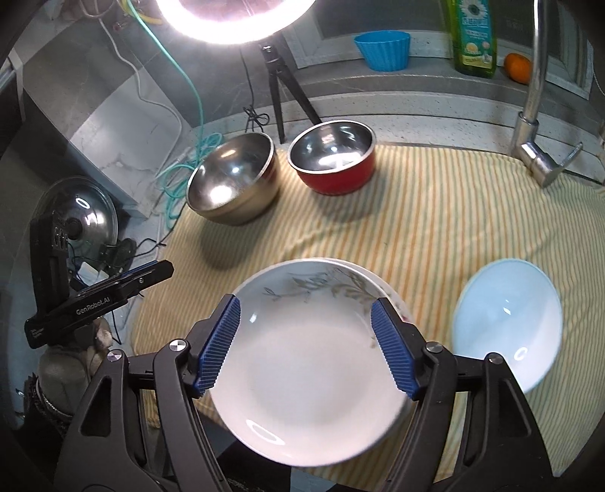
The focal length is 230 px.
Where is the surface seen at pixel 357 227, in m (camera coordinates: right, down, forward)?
(0.060, -0.014, 0.261)

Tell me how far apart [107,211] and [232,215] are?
0.56 metres

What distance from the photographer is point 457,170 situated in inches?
9.85

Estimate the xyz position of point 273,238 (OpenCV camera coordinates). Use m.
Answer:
(-0.038, -0.003, 0.295)

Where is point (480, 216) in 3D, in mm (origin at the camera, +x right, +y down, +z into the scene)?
(202, -28, 212)

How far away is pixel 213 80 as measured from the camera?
1.449 ft

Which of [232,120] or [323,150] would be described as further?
[232,120]

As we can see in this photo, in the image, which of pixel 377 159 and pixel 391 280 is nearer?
pixel 391 280

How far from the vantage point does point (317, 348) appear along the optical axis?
0.652 ft

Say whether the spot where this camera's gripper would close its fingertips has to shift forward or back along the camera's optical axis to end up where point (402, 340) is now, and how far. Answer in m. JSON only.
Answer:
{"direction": "back", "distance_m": 0.051}

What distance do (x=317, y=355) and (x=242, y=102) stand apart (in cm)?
56.2

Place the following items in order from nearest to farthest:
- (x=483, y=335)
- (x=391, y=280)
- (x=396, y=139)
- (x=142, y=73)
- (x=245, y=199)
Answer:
(x=483, y=335), (x=391, y=280), (x=245, y=199), (x=396, y=139), (x=142, y=73)

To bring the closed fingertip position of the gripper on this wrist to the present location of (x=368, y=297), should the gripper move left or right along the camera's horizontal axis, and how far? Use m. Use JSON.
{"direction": "right", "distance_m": 0.051}

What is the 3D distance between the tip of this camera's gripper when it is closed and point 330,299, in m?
0.08

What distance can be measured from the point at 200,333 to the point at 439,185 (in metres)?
0.29

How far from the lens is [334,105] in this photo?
0.42m

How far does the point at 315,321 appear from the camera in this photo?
0.21m

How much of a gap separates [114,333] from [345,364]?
0.53 m

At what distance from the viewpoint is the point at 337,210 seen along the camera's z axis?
0.28 m

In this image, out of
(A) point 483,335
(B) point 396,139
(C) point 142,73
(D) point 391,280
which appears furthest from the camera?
(C) point 142,73

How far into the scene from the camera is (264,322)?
224mm

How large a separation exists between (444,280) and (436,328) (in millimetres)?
48

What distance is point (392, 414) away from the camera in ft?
0.40

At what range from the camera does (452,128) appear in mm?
328

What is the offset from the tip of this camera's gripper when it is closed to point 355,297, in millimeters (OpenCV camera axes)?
(43, 12, 62)

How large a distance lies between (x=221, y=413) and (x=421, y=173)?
1.145ft

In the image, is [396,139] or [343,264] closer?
[343,264]
